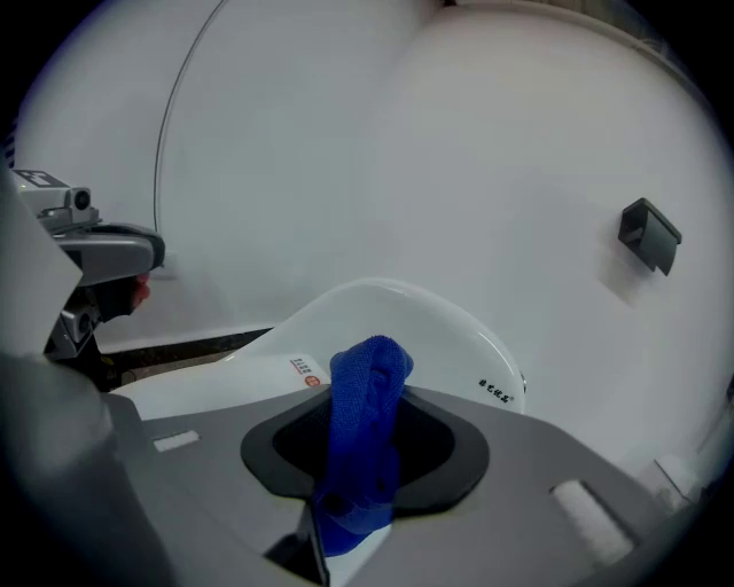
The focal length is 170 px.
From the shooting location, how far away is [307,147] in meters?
0.550

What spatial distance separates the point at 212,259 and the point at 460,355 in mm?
788

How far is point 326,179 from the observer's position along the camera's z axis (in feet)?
2.183

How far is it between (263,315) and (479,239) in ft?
3.049

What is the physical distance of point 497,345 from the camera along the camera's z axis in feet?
0.640

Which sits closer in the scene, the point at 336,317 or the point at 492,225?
the point at 336,317

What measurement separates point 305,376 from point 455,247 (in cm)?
48.0

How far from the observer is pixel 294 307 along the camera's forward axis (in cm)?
88.7

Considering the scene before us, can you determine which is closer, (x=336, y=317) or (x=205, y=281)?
(x=336, y=317)

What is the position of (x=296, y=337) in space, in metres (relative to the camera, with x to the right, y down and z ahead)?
(-0.124, 0.075, 0.285)

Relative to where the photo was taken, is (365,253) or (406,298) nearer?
(406,298)

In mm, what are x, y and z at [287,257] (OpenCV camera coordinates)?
(-367, -171, 742)

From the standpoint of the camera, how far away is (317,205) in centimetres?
71.1

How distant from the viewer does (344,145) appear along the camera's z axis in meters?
0.636

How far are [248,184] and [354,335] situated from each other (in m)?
0.658

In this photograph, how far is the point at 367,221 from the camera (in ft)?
2.026

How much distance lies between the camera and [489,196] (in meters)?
0.388
